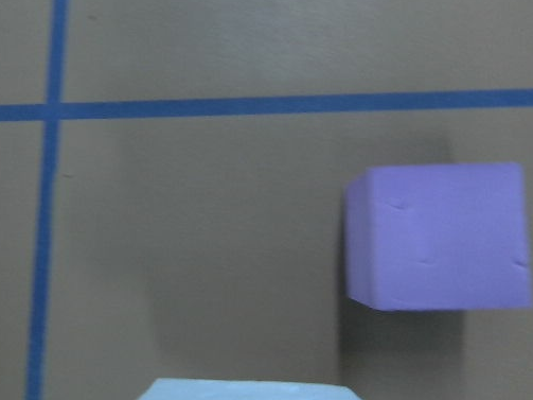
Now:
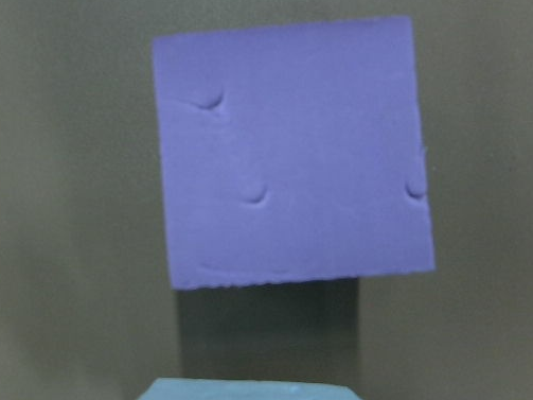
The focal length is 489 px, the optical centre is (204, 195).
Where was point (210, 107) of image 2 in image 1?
[402, 208]
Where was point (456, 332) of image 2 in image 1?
[530, 357]
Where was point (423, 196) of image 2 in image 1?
[526, 265]
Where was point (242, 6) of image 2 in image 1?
[390, 131]
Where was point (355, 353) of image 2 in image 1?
[460, 366]
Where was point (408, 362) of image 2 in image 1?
[496, 375]
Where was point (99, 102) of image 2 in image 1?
[292, 186]
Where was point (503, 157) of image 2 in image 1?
out of view
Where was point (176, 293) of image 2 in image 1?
[338, 316]
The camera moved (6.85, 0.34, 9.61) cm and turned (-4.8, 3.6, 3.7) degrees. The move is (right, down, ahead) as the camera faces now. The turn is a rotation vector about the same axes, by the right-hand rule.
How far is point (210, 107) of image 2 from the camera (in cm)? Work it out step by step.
Same point in image 1: (402, 208)
Lens distortion: small
Without the rotation = (402, 208) rotated by (4.8, -3.6, -3.7) degrees = (367, 156)
Shift in x = 367 - 210 = 157 px
Pixels from centre = 367 - 204 = 163 px
Depth = (focal length * move right - pixels from centre * move ahead) / shift = (489 * 6.85 - 163 * 9.61) / 157 = (3349.65 - 1566.43) / 157 = 1783.22 / 157 = 11.4 cm
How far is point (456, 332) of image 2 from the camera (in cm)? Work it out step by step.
Same point in image 1: (530, 357)
Lens distortion: small
Without the rotation = (530, 357) rotated by (4.8, -3.6, -3.7) degrees = (489, 288)
Shift in y = 288 - 332 = -44 px
Pixels from centre = 288 - 195 = 93 px
Depth = (focal length * move down - pixels from centre * move ahead) / shift = (489 * 0.34 - 93 * 9.61) / (-44) = (166.26 - 893.73) / (-44) = -727.47 / (-44) = 16.5 cm
